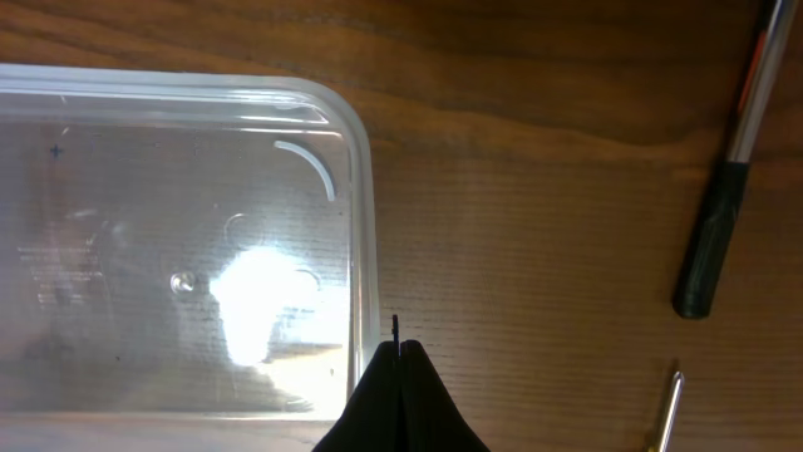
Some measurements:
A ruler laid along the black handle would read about 82 mm.
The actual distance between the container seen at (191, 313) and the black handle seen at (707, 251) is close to 268 mm.
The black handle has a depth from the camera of 204 mm.
